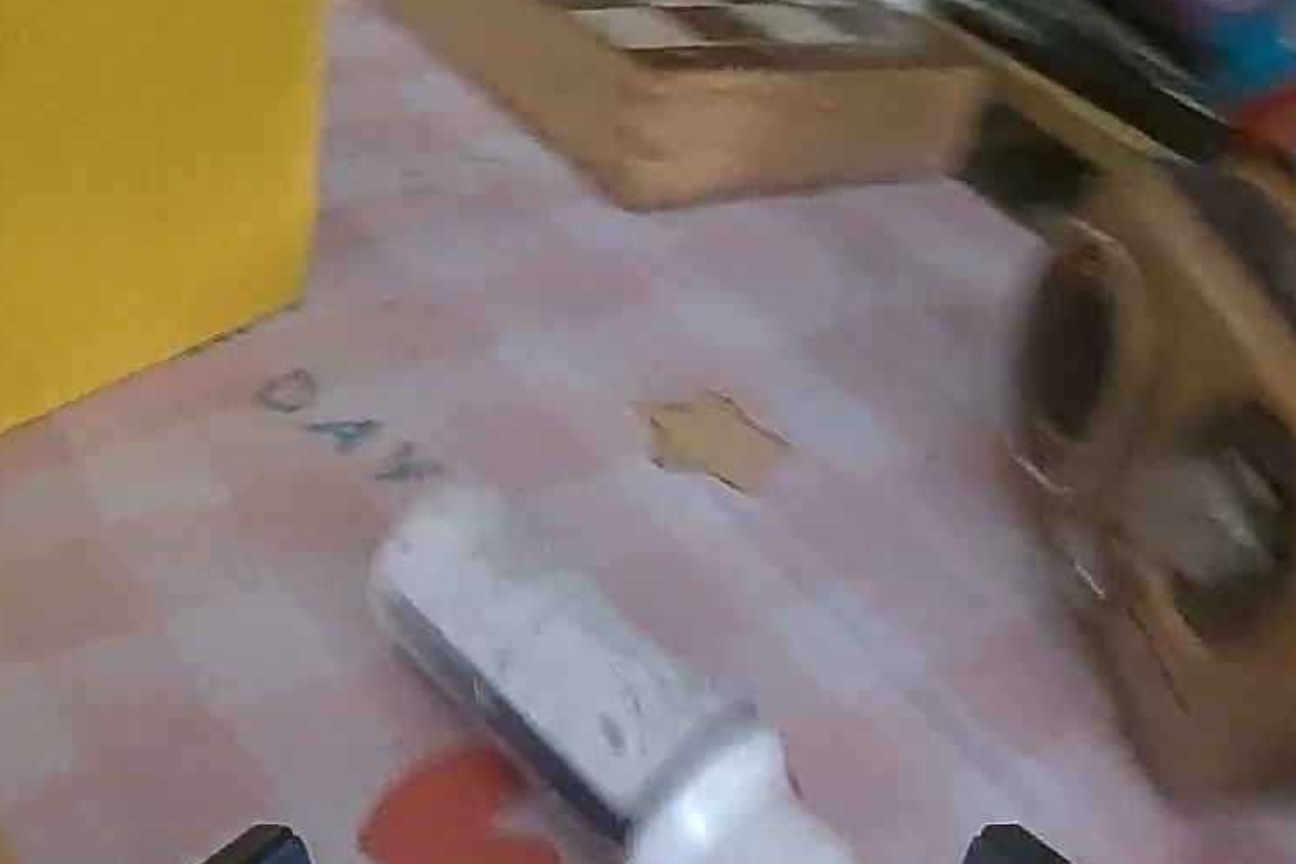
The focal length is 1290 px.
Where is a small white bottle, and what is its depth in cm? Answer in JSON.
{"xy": [635, 744], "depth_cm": 19.2}
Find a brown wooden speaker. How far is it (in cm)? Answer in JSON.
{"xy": [1276, 518], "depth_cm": 20.6}
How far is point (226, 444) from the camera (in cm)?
26.9
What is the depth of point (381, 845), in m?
0.203
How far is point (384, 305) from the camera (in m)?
0.316
